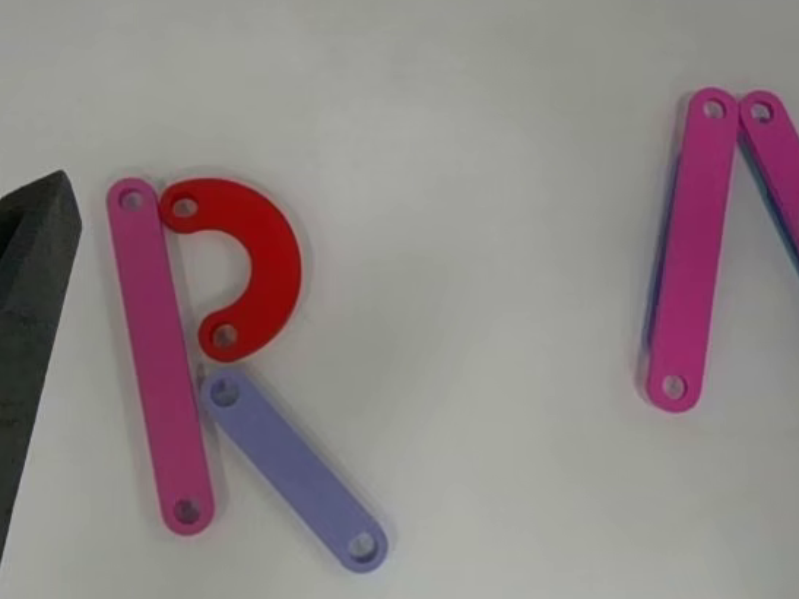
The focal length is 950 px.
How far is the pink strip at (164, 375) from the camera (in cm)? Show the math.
Physical size ~ 13.1 cm
Endpoints: (129, 178), (192, 533)
Size in the image = sqrt((192 - 129)**2 + (533 - 178)**2) = 361 px
Depth = focal length * physical size / size in the image = 950 * 13.1 / 361 = 34.5 cm
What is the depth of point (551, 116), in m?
0.39
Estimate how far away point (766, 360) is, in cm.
36.2
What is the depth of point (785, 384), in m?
0.36
